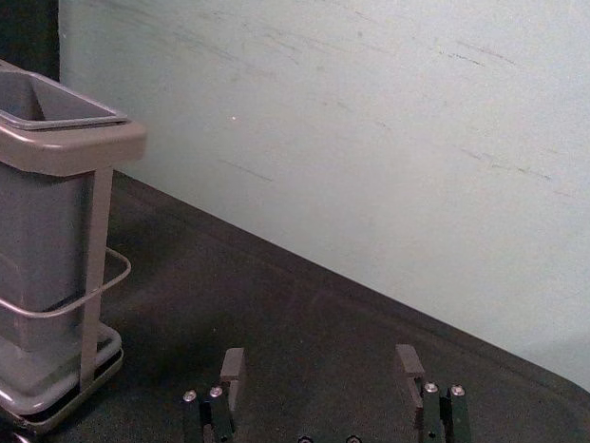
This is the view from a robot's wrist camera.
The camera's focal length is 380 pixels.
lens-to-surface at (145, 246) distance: 14.1 in
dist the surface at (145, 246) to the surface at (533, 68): 23.3 in
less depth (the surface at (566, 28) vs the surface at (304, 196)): the surface at (566, 28)
